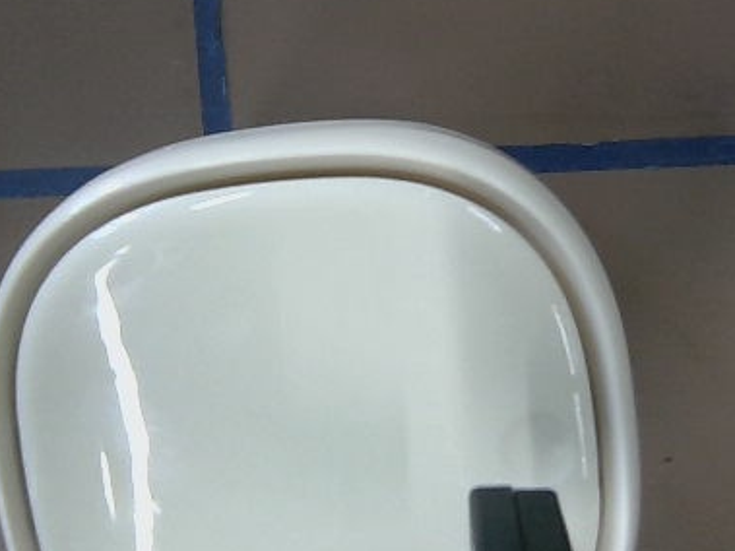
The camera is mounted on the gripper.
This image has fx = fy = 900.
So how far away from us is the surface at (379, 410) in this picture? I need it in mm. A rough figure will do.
189 mm

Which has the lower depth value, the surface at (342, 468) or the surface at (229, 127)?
the surface at (342, 468)

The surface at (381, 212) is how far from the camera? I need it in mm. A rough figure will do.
176 mm

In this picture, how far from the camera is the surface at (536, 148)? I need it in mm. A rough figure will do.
296 mm

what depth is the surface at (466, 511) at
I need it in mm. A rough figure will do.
192 mm

